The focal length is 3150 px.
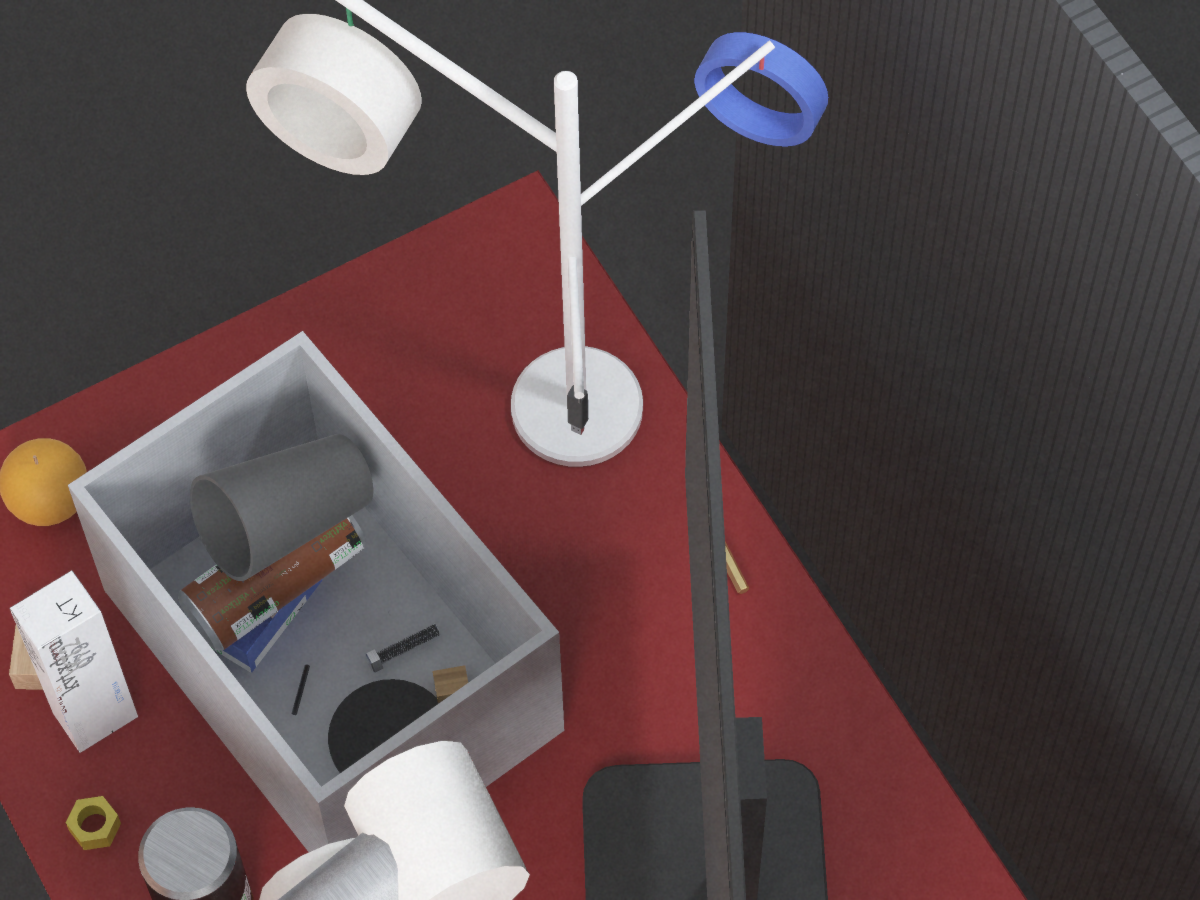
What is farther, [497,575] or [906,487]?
[906,487]

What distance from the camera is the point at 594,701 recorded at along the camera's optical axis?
90.14 inches

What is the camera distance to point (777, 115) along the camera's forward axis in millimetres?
2229

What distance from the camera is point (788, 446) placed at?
2932mm

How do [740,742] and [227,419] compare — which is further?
[227,419]

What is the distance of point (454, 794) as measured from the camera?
6.287ft

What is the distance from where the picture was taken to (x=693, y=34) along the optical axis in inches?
131.09

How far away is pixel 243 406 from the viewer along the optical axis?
2.249 meters

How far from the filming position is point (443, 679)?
2.278 meters

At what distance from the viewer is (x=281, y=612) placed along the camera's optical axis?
90.16 inches

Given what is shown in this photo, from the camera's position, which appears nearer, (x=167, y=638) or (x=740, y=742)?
(x=740, y=742)

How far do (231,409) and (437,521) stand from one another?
0.570 feet

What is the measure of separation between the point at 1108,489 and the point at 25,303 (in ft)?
4.373

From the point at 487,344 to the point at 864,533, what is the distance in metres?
0.547

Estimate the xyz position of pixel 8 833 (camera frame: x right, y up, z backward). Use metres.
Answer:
(-0.548, -0.355, -2.915)

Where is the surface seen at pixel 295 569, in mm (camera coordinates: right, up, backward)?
(-217, -85, -2248)

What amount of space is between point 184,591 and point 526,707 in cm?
26.2
